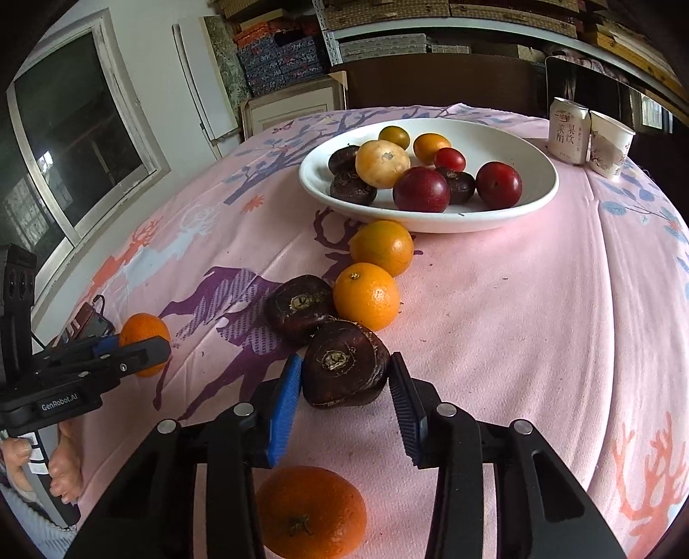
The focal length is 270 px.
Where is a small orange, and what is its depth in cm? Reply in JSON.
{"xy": [367, 296], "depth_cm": 13.0}
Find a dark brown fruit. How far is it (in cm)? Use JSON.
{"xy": [345, 363], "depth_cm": 11.3}
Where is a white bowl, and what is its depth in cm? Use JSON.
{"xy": [431, 215], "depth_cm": 14.5}
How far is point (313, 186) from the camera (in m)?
0.211
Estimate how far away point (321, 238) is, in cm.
21.2
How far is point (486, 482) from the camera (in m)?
0.080
